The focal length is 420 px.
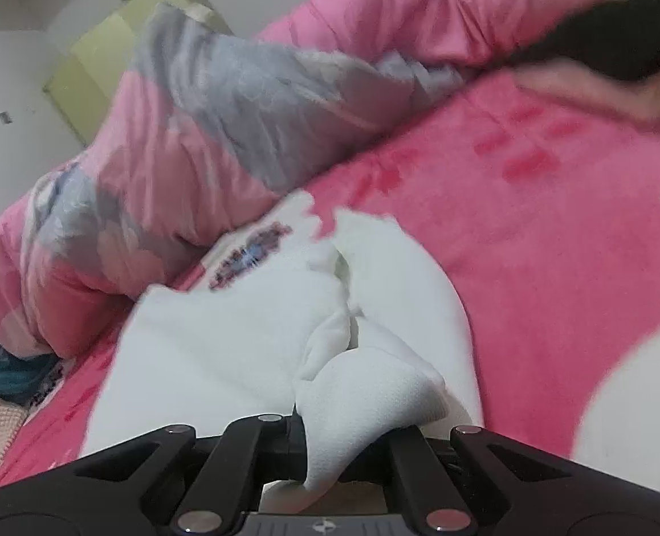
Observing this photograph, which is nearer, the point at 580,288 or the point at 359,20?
the point at 580,288

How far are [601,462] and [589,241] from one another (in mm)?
120

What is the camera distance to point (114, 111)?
0.602 meters

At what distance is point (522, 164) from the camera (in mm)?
308

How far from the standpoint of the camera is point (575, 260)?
182 millimetres

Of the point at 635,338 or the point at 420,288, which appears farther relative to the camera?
the point at 420,288

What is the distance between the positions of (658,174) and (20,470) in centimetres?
72.5

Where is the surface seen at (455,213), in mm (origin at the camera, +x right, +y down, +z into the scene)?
(93, -41, 304)

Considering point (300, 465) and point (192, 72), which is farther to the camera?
point (192, 72)

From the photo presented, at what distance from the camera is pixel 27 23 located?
2.017m

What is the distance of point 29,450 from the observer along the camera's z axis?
1.501 ft

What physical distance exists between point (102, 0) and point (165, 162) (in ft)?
8.211

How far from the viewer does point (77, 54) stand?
1.890m

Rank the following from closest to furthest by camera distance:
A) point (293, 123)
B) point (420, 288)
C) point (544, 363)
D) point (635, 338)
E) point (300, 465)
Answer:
point (300, 465) → point (635, 338) → point (544, 363) → point (420, 288) → point (293, 123)

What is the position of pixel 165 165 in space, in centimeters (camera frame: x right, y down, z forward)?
(-24.0, -15.3, 57.9)

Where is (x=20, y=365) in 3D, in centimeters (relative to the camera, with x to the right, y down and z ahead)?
(-63.8, 18.9, 69.1)

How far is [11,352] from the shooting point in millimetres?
639

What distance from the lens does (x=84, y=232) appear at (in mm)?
558

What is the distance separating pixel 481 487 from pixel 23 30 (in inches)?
128.78

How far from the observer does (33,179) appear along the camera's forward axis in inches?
69.00

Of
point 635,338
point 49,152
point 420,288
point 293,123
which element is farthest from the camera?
point 49,152

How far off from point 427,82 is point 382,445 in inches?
24.09

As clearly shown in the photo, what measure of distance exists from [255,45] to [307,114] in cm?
15.9
